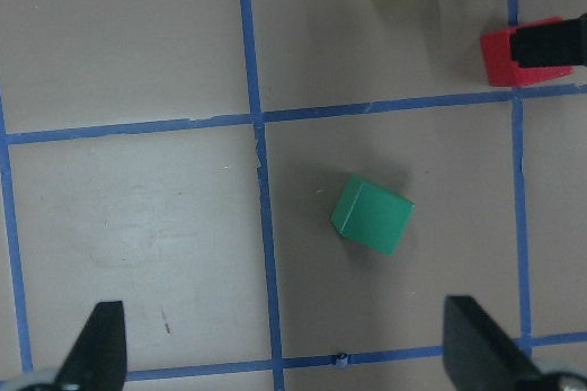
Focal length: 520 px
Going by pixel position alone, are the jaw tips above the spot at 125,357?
yes
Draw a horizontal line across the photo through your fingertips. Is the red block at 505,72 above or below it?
above
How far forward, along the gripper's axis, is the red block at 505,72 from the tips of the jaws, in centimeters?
29.9
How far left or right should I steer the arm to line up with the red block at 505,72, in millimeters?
right 213
